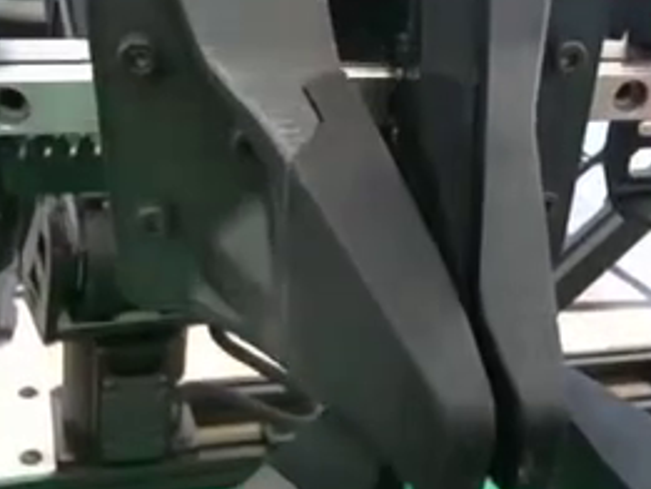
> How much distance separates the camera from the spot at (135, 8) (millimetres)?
Approximately 110 mm.
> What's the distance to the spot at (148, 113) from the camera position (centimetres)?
Close to 11.6 cm.
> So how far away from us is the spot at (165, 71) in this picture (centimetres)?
The depth is 11.3 cm.
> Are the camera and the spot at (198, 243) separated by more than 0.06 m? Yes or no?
Yes
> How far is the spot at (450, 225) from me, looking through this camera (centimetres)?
Depth: 7.9 cm.
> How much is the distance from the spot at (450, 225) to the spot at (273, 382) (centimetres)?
That's roughly 37.0 cm.
